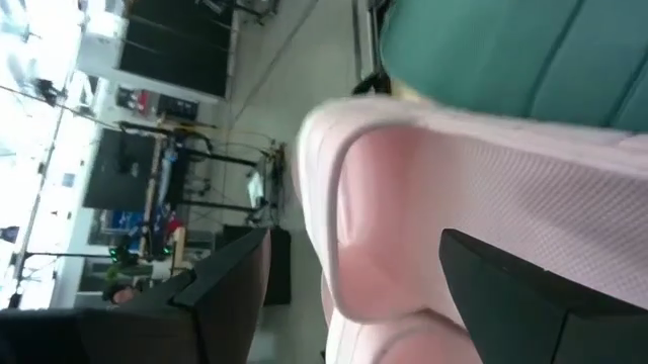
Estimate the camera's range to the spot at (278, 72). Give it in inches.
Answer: 139.8 inches
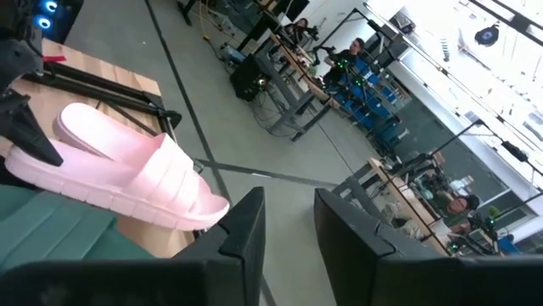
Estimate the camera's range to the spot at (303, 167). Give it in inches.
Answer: 143.0 inches
